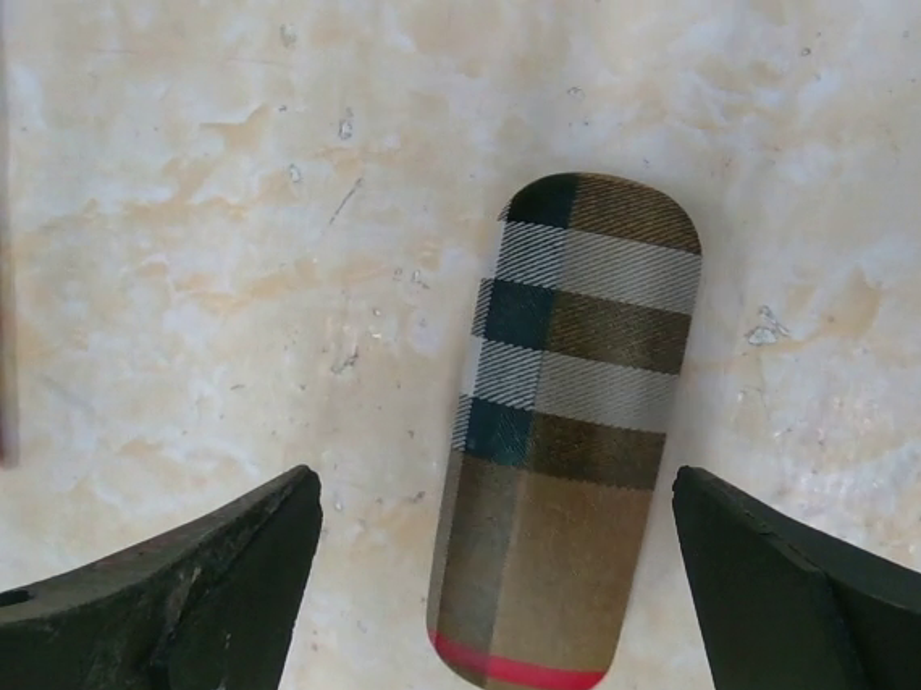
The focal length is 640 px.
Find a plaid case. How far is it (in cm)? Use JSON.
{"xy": [587, 294], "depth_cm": 16.7}
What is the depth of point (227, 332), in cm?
23.4
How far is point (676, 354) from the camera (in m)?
0.172
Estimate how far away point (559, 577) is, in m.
0.178
